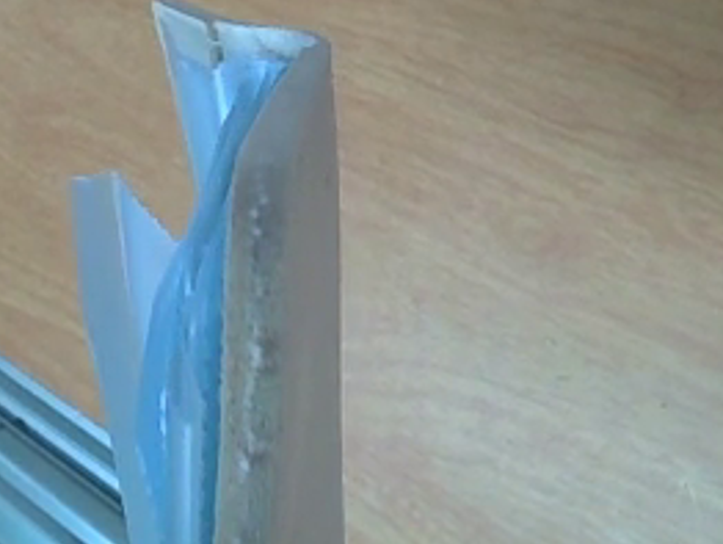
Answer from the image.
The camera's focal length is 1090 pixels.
the spot at (429, 269) vs the card holder at (246, 291) nearer:
the card holder at (246, 291)
camera depth of the spot at (525, 329):
32.7 centimeters
Distance (the card holder at (246, 291), the spot at (451, 517)):
26.9 centimeters
